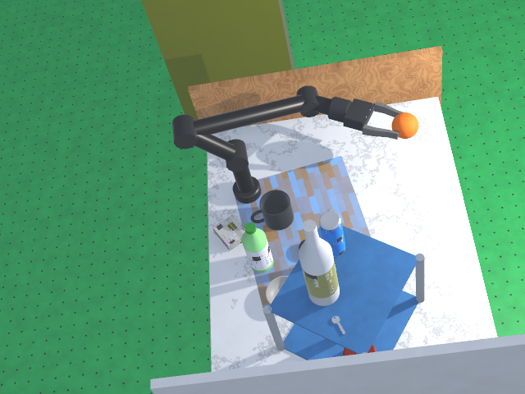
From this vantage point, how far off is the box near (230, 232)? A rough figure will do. 2.3 m
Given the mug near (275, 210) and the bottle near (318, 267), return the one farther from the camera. the mug
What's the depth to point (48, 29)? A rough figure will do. 4.2 m
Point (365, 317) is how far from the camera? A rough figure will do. 1.9 m
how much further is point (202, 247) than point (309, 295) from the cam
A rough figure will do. 1.3 m
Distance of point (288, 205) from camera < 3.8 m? yes
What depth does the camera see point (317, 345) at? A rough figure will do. 2.1 m
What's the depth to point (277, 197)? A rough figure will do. 2.3 m
